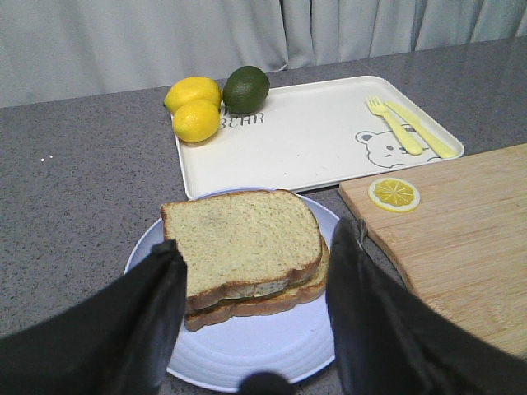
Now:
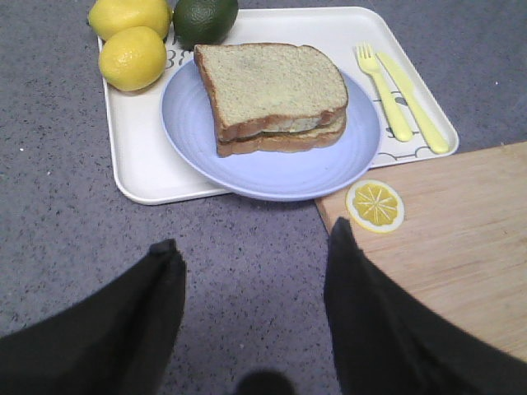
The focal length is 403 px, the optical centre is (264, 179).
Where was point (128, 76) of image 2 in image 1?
[191, 132]
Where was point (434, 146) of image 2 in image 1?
[443, 154]
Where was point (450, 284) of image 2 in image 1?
[469, 243]
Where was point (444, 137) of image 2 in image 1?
[451, 149]
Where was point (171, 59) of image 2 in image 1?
[223, 124]
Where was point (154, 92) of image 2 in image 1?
[212, 143]
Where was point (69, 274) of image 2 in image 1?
hidden
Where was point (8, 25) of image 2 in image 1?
[108, 117]
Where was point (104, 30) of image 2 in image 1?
[174, 105]
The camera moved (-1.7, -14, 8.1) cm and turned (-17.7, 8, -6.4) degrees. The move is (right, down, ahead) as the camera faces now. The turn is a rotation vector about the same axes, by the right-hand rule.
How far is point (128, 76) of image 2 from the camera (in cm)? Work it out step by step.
Match in image 1: (191, 132)
Lens distortion: small
With the camera's turn undone = (191, 132) rotated by (17.7, -8, 6.4) degrees = (135, -21)
Disparity in y = -21 - 76 = -97 px
Pixels from centre = -21 - 179 = -200 px
Depth = (focal length * move down - pixels from centre * move ahead) / disparity = (403 * (-14) - (-200) * 8.1) / (-97) = (-5642 - (-1620)) / (-97) = -4022 / (-97) = 41.5 cm
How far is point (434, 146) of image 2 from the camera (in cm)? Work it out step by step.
Match in image 1: (443, 154)
Lens distortion: small
With the camera's turn undone = (443, 154) rotated by (17.7, -8, 6.4) degrees = (396, 45)
Disparity in y = 45 - 146 = -101 px
Pixels from centre = 45 - 179 = -134 px
Depth = (focal length * move down - pixels from centre * move ahead) / disparity = (403 * (-14) - (-134) * 8.1) / (-101) = (-5642 - (-1085.4)) / (-101) = -4556.6 / (-101) = 45.1 cm
